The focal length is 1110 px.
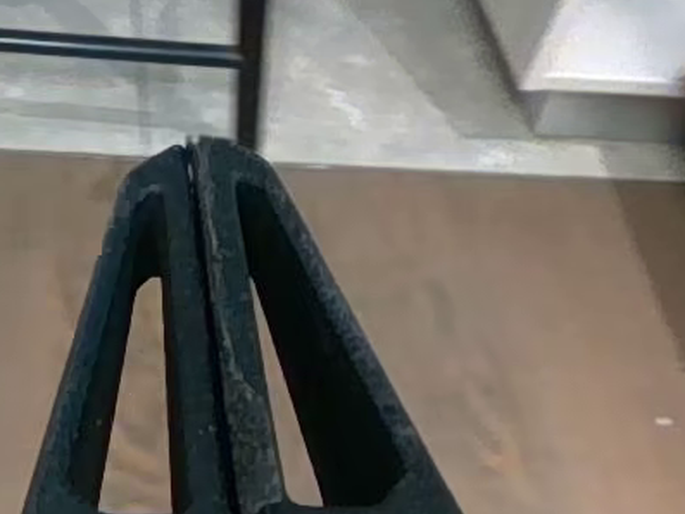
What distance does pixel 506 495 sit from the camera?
96.1cm

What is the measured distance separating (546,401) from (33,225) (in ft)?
1.60

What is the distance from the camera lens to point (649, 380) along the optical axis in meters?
1.08

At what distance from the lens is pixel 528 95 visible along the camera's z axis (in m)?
1.28

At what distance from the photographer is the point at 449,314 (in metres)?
1.07

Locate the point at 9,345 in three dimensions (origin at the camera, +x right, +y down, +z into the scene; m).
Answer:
(-0.285, 0.076, 0.921)

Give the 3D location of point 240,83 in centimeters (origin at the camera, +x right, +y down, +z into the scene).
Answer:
(-9.9, -16.6, 105.8)

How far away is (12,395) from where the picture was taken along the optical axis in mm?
891

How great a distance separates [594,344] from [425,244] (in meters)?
0.18

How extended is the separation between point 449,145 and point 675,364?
1.029ft

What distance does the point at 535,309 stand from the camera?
1.11m

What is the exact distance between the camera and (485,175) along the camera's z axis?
1.21 m

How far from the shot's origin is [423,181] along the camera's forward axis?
1.18 metres

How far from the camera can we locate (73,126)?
111.4 cm

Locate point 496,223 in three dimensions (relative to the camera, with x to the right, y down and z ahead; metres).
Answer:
(0.146, -0.036, 1.167)
